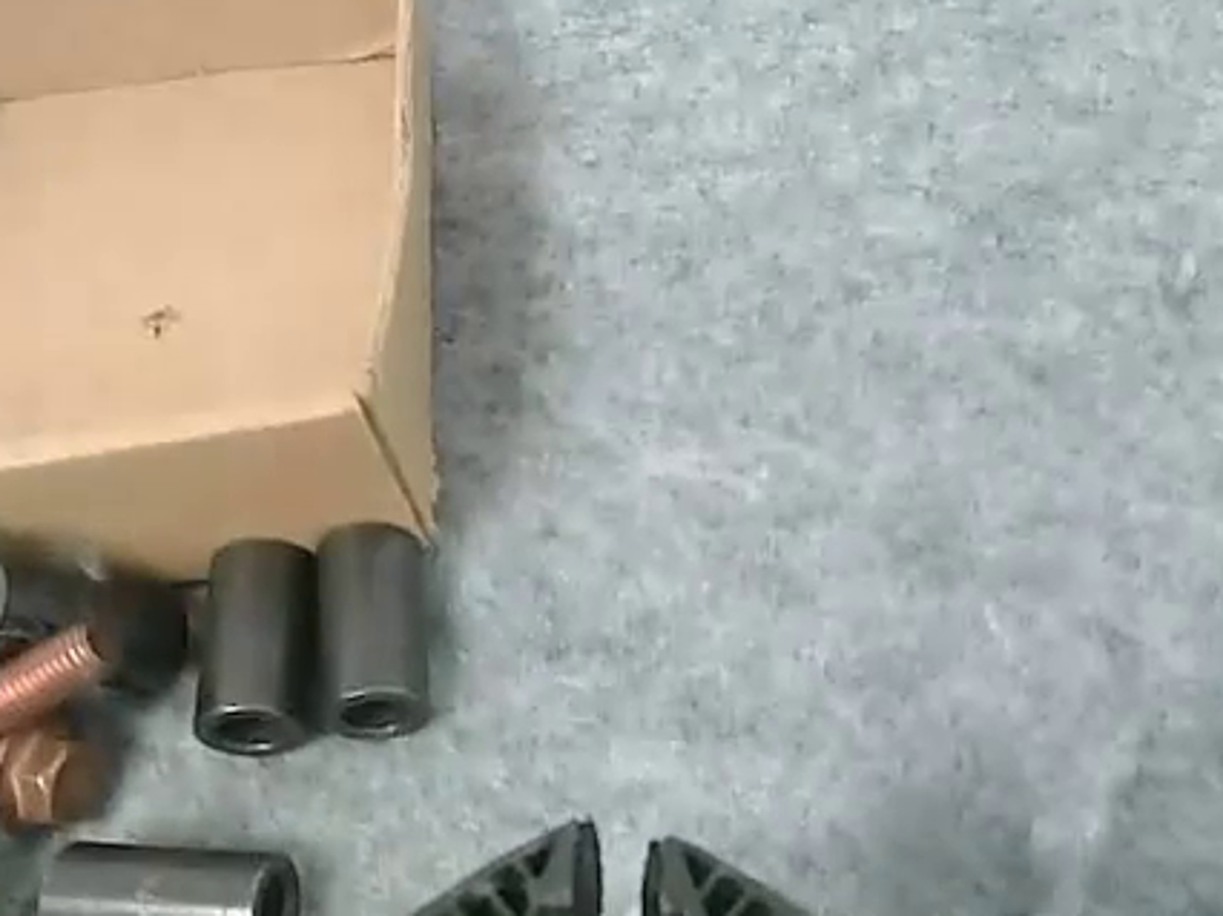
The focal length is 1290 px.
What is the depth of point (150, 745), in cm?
22.8
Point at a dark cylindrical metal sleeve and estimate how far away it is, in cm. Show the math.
Position in the image: (116, 900)
Endpoints: (40, 896), (298, 911)
Size in the image = √((298 − 40)² + (911 − 896)²) = 258 px
Physical size ≈ 3.9 cm
Depth = focal length × physical size / size in the image = 1290 × 3.9 / 258 = 19.5 cm
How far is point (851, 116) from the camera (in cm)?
31.0
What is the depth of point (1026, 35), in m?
0.321
